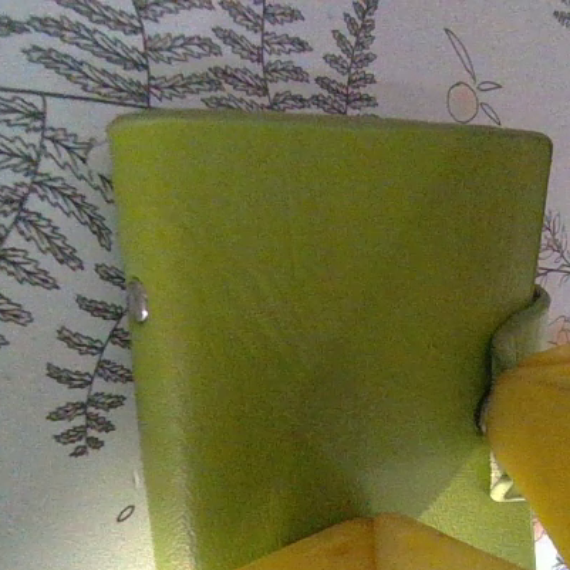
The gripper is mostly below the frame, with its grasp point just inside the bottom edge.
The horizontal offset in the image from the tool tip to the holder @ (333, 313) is 0.6 cm to the left.
